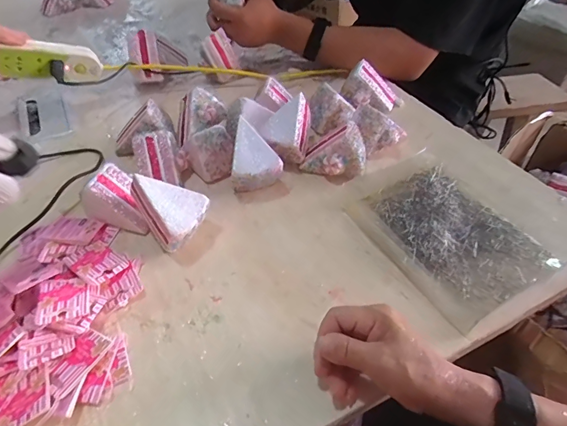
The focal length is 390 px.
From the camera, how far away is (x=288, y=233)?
18.84 inches

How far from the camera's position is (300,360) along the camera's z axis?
0.371m

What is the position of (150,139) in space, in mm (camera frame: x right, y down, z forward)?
(-179, -99, 517)

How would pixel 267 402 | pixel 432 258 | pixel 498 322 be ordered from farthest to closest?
1. pixel 432 258
2. pixel 498 322
3. pixel 267 402

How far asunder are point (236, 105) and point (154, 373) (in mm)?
366

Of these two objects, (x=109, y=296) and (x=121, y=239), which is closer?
(x=109, y=296)

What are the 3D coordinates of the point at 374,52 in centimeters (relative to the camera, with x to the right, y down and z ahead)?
(20.1, -35.7, 87.0)

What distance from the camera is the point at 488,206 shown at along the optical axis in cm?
52.1

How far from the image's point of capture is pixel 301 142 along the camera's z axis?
1.798 ft

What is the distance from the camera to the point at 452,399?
30.4cm

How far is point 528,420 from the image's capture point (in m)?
0.301

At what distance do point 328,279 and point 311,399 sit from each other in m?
0.127

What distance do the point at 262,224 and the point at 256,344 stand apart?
15.5cm

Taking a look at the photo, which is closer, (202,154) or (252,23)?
(202,154)

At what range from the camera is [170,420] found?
336 millimetres

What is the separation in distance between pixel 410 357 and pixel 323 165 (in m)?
0.297

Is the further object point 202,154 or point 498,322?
point 202,154

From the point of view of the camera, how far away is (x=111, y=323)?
397mm

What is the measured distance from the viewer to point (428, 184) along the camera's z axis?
515 millimetres

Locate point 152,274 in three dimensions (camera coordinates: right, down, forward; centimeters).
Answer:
(-14.8, 6.9, 43.7)

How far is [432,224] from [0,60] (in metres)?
0.669

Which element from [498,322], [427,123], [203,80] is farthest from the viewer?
[203,80]

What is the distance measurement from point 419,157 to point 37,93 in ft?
2.292
